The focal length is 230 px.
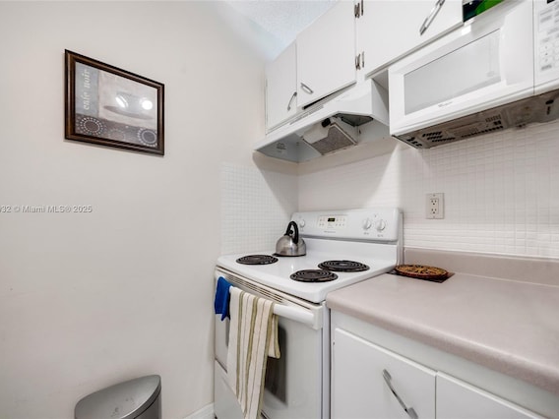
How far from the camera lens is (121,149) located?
113 centimetres

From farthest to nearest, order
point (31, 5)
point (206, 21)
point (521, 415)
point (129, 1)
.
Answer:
1. point (206, 21)
2. point (129, 1)
3. point (31, 5)
4. point (521, 415)

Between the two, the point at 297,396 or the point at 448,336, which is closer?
the point at 448,336

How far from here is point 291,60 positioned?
143 centimetres

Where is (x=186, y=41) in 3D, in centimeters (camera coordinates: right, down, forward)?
(-55, -99, 136)

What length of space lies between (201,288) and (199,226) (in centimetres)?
36

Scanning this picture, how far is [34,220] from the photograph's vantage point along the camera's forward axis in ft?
3.06

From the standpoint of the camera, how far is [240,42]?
1.59 m

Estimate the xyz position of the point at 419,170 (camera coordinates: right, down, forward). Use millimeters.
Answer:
(728, -202, 1198)

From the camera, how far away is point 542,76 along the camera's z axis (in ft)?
2.04

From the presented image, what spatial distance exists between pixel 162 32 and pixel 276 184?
111 centimetres

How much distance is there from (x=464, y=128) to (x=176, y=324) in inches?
65.0

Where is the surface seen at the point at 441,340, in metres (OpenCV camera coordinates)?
(0.37, 0.30, 0.52)

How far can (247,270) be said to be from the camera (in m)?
1.07

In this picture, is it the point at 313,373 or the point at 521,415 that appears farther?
the point at 313,373

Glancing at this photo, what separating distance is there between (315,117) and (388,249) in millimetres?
770

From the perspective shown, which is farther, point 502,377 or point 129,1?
point 129,1

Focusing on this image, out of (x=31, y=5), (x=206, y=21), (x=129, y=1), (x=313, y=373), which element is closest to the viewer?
(x=313, y=373)

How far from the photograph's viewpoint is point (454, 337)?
51 cm

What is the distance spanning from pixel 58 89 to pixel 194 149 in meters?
0.60

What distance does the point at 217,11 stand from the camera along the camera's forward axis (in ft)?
4.89

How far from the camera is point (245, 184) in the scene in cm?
158

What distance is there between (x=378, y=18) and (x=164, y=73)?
3.59 ft
